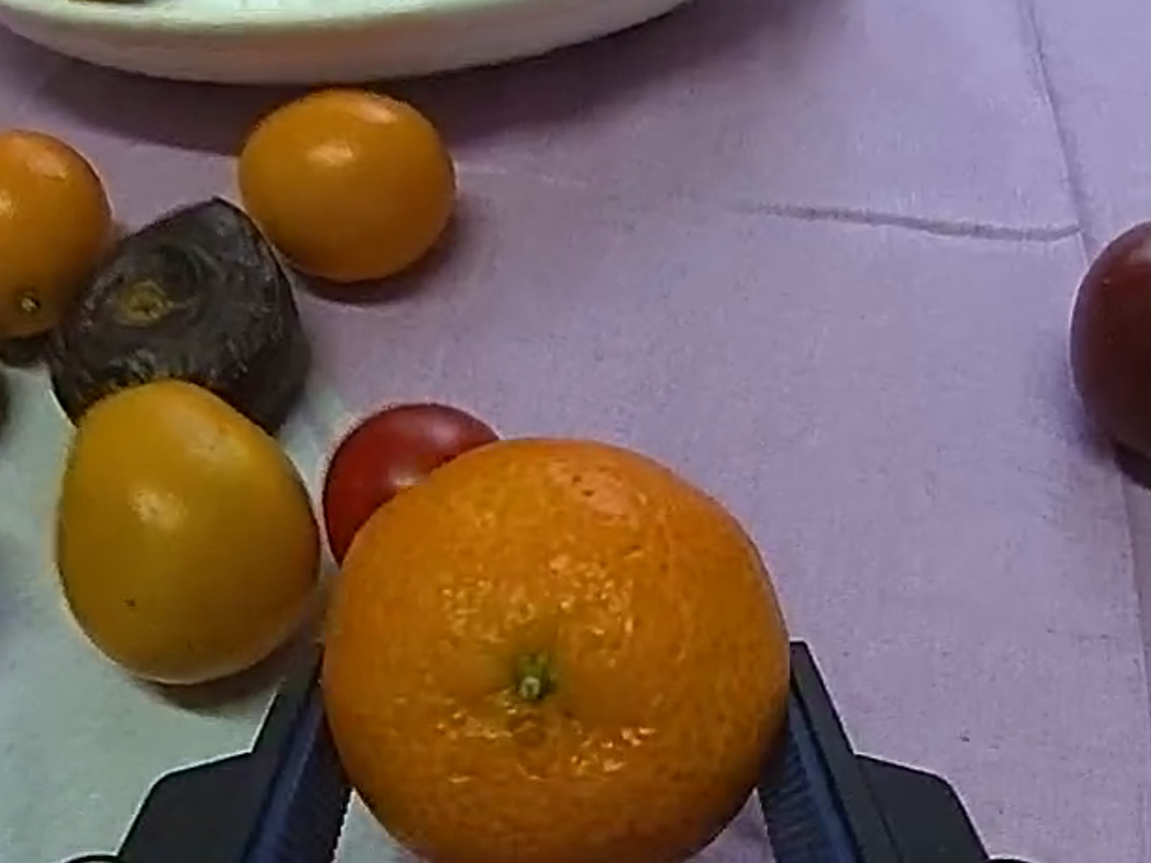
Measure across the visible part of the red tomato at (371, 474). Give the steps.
Real size: about 2.3 cm
Edges: (324, 510), (455, 410)
Apparent size = sqrt((455 - 324)^2 + (510 - 410)^2) = 165 px
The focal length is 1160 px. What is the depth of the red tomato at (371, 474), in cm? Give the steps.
Distance = focal length * real size / apparent size = 1160 * 2.3 / 165 = 16.2 cm
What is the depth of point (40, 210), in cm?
18.5
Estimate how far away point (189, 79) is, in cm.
23.1
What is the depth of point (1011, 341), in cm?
20.2
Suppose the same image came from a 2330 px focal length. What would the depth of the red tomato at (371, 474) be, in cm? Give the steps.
Distance = focal length * real size / apparent size = 2330 * 2.3 / 165 = 32.5 cm
